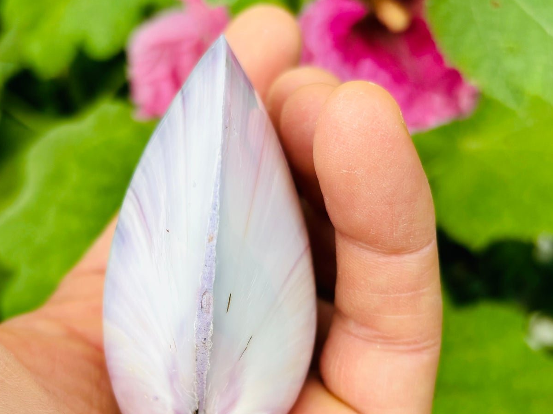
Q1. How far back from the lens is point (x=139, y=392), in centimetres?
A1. Somewhere near 23.2 centimetres.

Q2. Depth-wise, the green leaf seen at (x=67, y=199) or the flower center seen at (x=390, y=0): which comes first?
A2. The flower center.

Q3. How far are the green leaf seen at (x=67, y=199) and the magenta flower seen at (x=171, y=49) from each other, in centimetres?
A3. Roughly 5.9 centimetres in a straight line.

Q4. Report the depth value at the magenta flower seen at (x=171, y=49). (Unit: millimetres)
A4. It's about 285 millimetres away.

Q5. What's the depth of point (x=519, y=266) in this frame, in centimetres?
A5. Point (x=519, y=266) sits about 33.5 centimetres away.

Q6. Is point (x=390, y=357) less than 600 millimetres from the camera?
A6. Yes.

